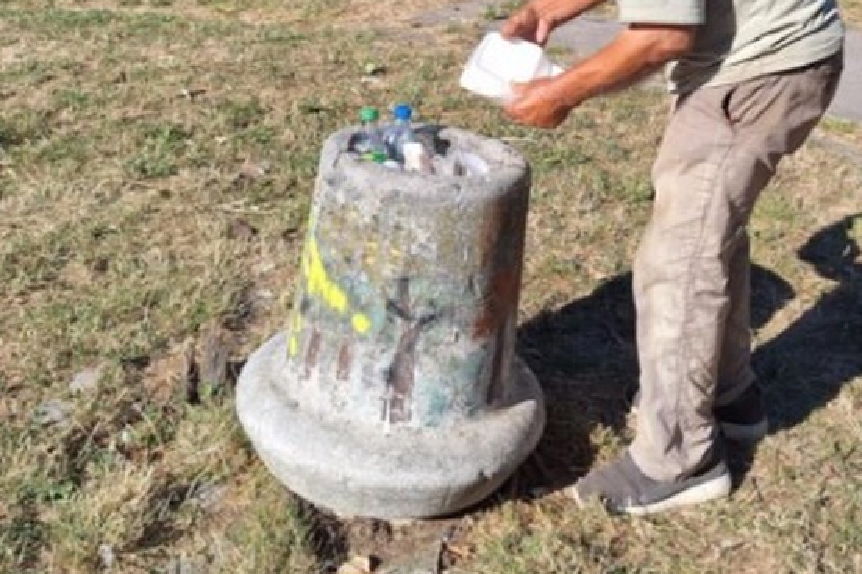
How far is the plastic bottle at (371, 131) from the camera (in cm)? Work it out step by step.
Edge pixels: (366, 106), (376, 162)
True size ≈ 13.1 cm
Size in pixels = √((376 - 366)² + (162 - 106)²) = 57 px
Focal length ≈ 1170 px
Depth = focal length × true size / size in pixels = 1170 × 13.1 / 57 = 268.9 cm
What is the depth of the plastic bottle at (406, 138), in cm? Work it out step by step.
Edge pixels: (407, 103), (408, 171)
True size ≈ 15.3 cm
Size in pixels = √((408 - 407)² + (171 - 103)²) = 68 px
Depth = focal length × true size / size in pixels = 1170 × 15.3 / 68 = 263.2 cm
